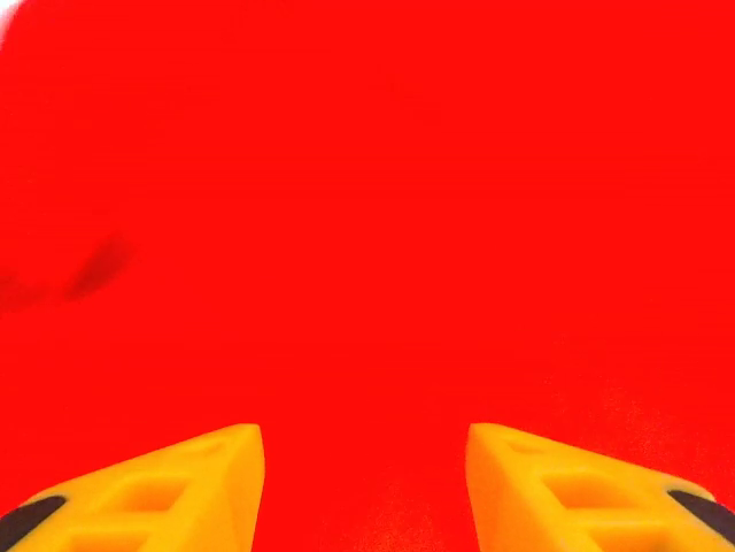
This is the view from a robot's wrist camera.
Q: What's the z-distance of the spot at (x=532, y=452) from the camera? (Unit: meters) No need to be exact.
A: 0.08 m
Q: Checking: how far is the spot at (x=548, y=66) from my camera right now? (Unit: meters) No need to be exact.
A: 0.16 m
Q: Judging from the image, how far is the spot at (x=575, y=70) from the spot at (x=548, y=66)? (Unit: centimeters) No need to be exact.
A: 1 cm
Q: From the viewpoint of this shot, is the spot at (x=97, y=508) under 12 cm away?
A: Yep
